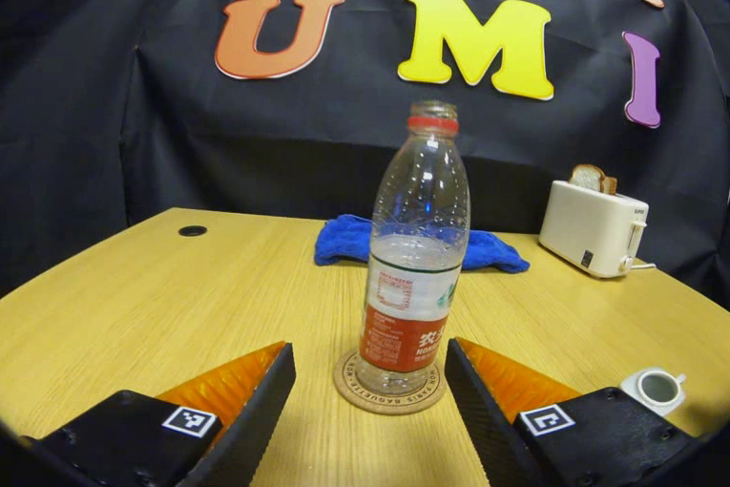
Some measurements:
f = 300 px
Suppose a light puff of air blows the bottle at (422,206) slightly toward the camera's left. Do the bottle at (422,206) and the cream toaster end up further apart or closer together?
further apart
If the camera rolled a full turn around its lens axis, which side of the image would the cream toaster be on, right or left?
right
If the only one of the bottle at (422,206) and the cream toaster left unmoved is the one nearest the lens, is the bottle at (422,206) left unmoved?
yes
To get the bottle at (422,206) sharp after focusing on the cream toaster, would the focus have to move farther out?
no
